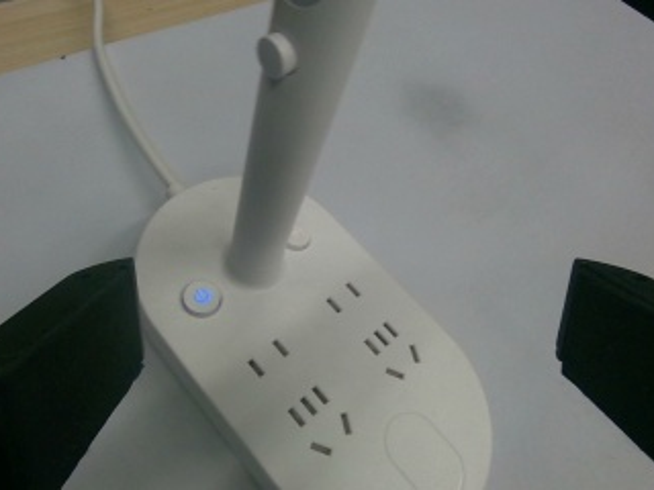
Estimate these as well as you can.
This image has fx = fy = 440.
(1) does the camera sit more than 110 cm from the point at (x=601, y=56)
A: Yes B: No
Solution: B
(2) Estimate depth: the point at (x=491, y=317).
A: 15.4 cm B: 5.8 cm C: 25.2 cm D: 9.4 cm
Solution: C
(3) Seen from the camera, which is farther off, the point at (x=197, y=176) or the point at (x=178, y=444)?
A: the point at (x=197, y=176) B: the point at (x=178, y=444)
Solution: A
(4) In three-dimensional space, how far apart are the point at (x=587, y=421) and the point at (x=178, y=444)?
A: 10.0 cm B: 41.7 cm C: 85.3 cm D: 20.4 cm
Solution: D
(5) Any idea how far the point at (x=601, y=56) is from the point at (x=491, y=317)?
A: 7.5 cm B: 16.4 cm C: 35.9 cm D: 3.4 cm
Solution: C
